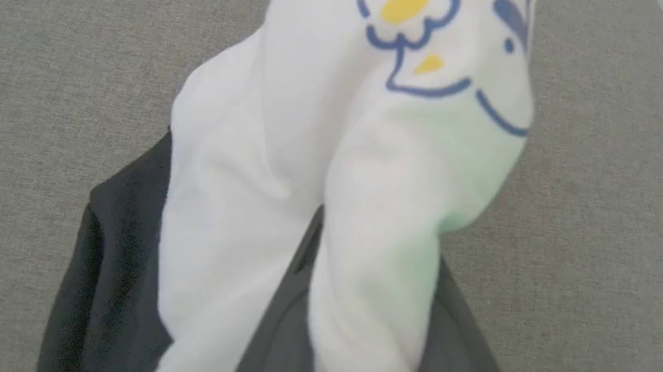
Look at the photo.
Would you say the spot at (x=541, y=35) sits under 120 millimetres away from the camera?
no
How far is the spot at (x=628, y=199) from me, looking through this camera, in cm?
23.5
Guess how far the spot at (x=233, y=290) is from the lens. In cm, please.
9.8
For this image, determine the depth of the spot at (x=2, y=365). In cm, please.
17.9
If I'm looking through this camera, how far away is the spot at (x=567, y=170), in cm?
23.5
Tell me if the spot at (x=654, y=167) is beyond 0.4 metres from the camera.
no
